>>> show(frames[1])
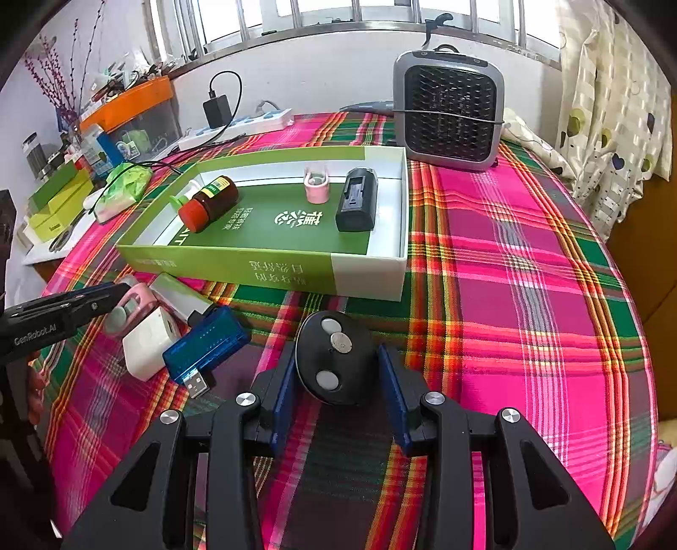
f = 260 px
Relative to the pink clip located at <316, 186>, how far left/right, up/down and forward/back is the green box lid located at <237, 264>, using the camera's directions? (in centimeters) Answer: 4.4 cm to the left, 6.9 cm down, 5.5 cm back
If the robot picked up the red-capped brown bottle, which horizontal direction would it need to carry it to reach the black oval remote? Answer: right
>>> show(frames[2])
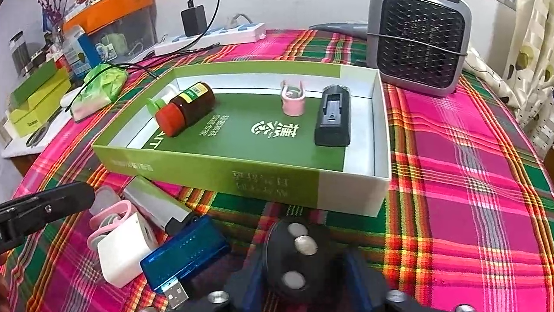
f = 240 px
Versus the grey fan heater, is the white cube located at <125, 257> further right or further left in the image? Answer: left
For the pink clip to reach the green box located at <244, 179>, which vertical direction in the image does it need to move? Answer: down
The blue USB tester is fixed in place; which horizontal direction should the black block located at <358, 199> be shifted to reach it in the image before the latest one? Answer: left
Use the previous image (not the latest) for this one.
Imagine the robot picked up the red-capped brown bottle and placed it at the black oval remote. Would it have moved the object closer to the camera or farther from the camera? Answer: closer
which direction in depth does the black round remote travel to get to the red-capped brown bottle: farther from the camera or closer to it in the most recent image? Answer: farther
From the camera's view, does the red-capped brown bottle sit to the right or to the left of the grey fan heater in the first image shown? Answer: left
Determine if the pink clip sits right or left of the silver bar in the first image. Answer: right
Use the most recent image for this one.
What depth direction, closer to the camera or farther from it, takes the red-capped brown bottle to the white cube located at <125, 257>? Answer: closer
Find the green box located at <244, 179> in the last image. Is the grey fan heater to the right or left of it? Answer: right
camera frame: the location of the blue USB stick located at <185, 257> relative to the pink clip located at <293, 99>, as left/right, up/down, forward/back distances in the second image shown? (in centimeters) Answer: 5.4 cm to the left, 11.3 cm down, 8.1 cm back
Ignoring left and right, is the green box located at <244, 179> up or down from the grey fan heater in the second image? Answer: down
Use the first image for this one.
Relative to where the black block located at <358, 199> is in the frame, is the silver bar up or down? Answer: down
